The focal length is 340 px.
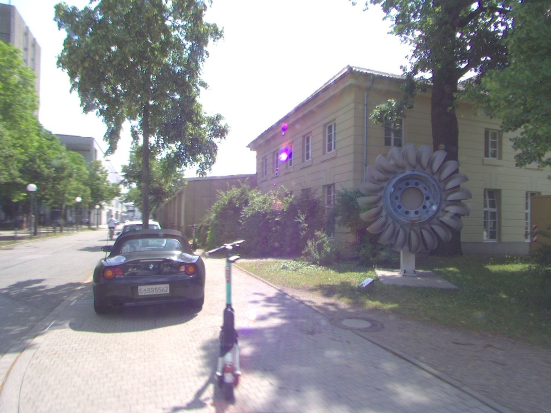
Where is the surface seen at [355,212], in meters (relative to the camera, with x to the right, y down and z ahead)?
(2.72, 0.20, 11.65)

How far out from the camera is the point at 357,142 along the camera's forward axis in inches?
614

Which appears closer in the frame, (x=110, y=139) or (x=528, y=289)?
(x=528, y=289)

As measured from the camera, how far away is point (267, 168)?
2662 cm

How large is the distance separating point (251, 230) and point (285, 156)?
33.3ft

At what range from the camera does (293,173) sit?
855 inches

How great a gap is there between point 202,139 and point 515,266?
35.4ft

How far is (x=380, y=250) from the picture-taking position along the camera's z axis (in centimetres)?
1112

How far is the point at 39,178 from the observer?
26186mm

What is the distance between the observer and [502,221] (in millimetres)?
18859

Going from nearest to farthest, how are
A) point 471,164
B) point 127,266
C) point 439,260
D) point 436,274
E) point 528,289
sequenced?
point 127,266, point 528,289, point 436,274, point 439,260, point 471,164

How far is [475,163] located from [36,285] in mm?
19569

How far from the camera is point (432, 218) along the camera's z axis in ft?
25.6

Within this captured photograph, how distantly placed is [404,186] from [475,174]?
41.3ft

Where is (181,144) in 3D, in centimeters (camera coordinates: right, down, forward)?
(-288, -183, 1029)

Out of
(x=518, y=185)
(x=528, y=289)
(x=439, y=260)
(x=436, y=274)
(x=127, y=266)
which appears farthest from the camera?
(x=518, y=185)

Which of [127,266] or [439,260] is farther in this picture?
[439,260]

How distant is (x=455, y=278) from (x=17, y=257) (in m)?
16.3

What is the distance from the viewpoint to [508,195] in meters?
19.0

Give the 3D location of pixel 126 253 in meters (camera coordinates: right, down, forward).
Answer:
(-2.47, 0.74, 5.49)

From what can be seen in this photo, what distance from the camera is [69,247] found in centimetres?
1944

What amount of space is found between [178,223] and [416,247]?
29.3 meters
